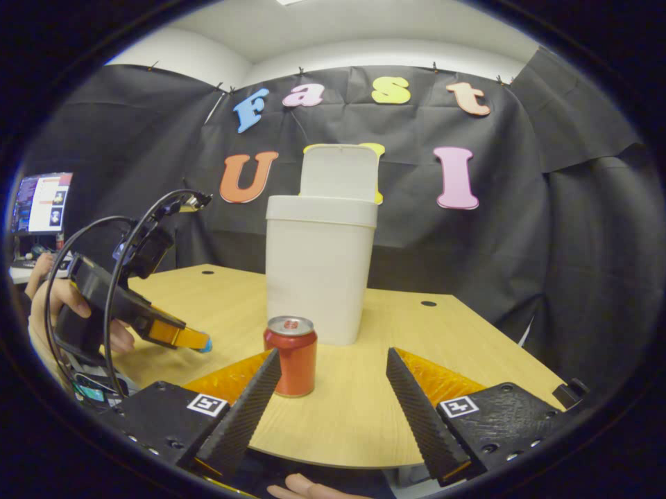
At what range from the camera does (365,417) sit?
19.2cm

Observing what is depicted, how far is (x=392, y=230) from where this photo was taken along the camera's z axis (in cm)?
81.3

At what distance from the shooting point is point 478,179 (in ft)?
2.27

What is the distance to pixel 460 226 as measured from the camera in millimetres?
738

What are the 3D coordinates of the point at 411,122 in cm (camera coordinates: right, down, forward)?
(33.7, -64.0, 78.1)

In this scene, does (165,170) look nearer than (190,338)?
No

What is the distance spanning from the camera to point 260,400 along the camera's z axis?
8.8 centimetres

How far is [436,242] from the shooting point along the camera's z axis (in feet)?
2.53

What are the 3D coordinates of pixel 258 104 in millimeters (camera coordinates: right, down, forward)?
(-424, -930, 943)

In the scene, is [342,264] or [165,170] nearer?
[342,264]

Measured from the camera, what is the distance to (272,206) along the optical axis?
0.37 m

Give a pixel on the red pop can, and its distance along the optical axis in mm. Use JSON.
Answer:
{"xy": [291, 355], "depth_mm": 219}

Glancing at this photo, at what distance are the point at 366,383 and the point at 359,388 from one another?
17mm

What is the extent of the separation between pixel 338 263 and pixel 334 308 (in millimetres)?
94

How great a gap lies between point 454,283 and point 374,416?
0.72m

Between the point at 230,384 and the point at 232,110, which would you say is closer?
the point at 230,384

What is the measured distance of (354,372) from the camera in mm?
299

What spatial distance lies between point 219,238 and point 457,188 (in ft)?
3.51
